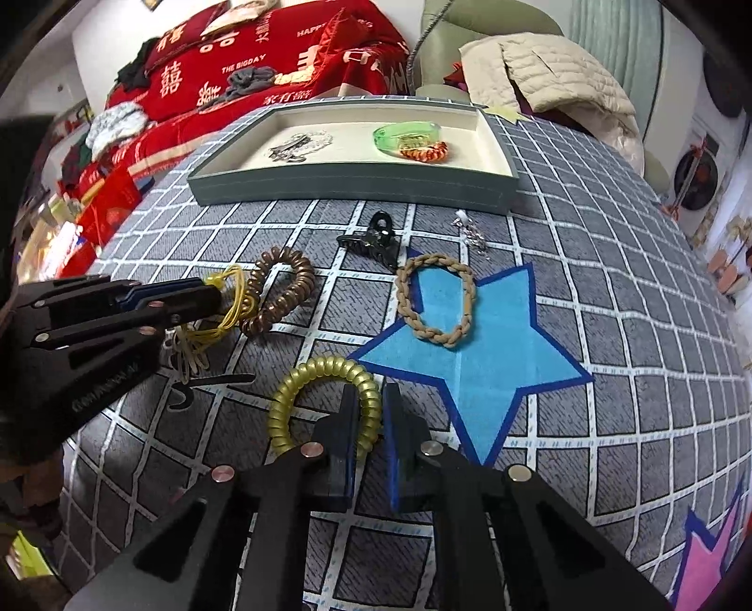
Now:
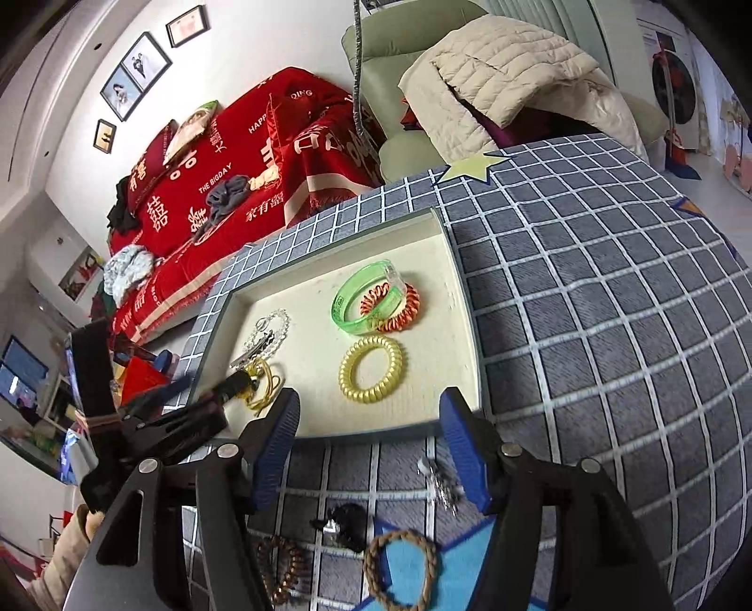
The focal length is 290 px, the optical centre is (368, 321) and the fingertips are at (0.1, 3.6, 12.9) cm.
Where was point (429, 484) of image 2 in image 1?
[462, 234]
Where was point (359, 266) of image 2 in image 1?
[403, 125]
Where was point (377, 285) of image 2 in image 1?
[419, 135]
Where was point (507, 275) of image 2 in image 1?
[531, 178]
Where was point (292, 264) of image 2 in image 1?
[346, 103]
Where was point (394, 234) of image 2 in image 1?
[441, 114]
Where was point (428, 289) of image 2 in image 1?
[457, 153]
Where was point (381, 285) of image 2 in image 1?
[425, 134]
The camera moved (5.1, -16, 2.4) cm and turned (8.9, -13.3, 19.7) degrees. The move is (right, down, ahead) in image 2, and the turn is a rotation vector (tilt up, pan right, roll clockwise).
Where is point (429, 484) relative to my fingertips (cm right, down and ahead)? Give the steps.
In image 1: (462, 234)
Lens distortion: too large to triangulate
Depth by eye ≈ 15.7 cm
Right of the camera ≈ 3.8 cm
Down from the camera ≈ 10.2 cm
From the fingertips = (right, down, depth) − fingertips = (3.8, 10.2, 15.7) − (0.1, 3.6, 12.9) = (3.7, 6.6, 2.8) cm
If I closed now, would that point be between the fingertips? no
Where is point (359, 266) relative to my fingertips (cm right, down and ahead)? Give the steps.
In image 1: (403, 125)
Lens distortion: too large to triangulate
Depth by eye ≈ 31.9 cm
Right of the camera = (x − centre x) × depth ÷ focal length = (359 − 368) × 31.9 ÷ 290 = -1.0 cm
Down from the camera = (y − centre y) × depth ÷ focal length = (266 − 321) × 31.9 ÷ 290 = -6.0 cm
From the fingertips = (right, down, depth) − fingertips = (-1.0, -6.0, 31.9) − (0.1, 3.6, 12.9) = (-1.1, -9.6, 19.0) cm
If I closed now, would that point be between the fingertips? no
